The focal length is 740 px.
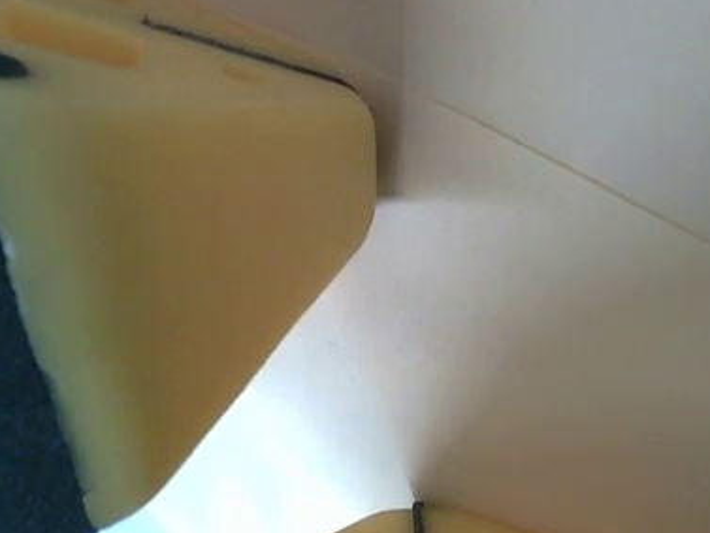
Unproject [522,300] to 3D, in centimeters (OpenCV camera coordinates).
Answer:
(1.7, 0.3, 7.3)

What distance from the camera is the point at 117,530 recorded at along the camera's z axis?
0.148 meters

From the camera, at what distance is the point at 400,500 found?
95mm

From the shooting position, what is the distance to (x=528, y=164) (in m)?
0.068

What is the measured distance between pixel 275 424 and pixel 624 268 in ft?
0.189

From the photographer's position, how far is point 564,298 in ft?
0.231

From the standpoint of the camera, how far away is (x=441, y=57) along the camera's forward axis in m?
0.069

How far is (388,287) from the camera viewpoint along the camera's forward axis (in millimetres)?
83

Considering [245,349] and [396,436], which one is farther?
[396,436]

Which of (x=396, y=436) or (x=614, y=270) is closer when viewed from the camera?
(x=614, y=270)

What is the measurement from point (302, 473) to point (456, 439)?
2.9 cm

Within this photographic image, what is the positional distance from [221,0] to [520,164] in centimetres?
4.0

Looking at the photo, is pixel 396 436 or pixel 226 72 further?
pixel 396 436

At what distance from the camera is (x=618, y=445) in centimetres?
7.2

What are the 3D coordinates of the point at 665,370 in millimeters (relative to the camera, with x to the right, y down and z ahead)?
(29, 10, 66)

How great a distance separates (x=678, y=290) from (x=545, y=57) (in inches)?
0.93

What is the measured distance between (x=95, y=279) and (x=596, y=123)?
0.042 metres

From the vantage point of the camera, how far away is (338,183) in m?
0.068

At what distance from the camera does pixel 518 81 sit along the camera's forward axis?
0.065 meters

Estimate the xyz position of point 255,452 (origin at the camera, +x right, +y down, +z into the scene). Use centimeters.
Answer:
(-1.5, 2.8, 11.0)

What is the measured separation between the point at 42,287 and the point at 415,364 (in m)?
0.048
